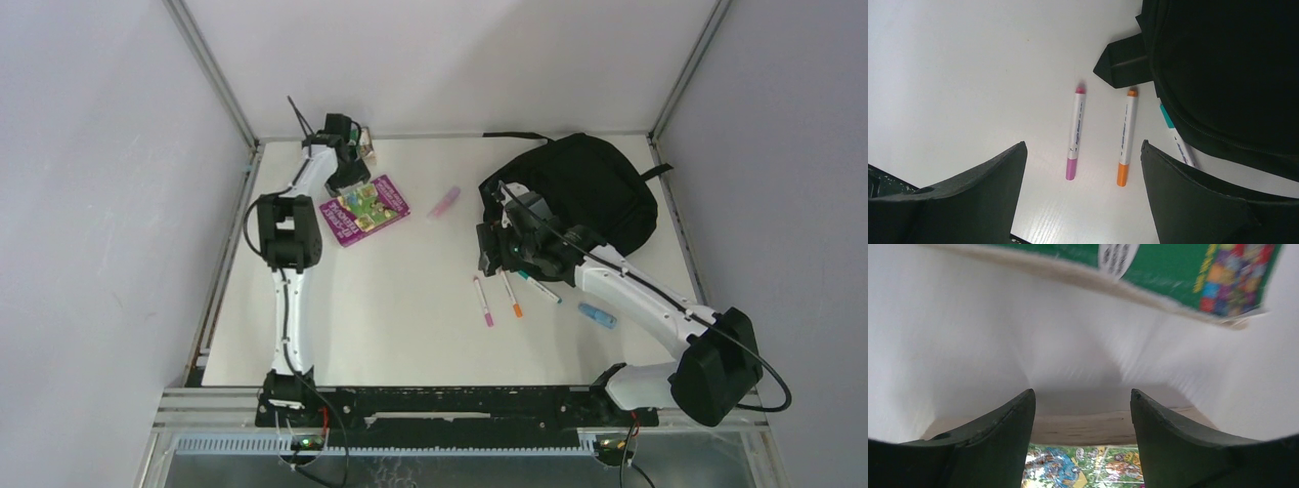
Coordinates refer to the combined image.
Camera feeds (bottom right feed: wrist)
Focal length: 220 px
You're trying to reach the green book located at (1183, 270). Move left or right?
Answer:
right
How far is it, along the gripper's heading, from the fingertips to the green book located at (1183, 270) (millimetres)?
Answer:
18
